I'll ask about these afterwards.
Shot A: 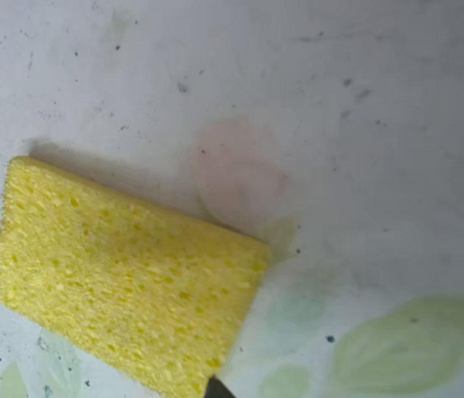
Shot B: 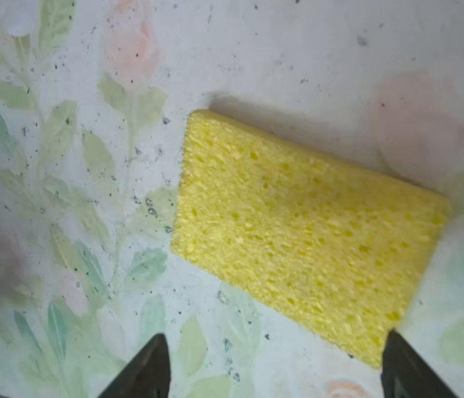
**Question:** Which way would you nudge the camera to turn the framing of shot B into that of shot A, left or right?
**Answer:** Right

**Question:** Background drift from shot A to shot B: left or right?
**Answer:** Right

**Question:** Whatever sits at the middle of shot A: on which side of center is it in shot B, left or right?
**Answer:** Right

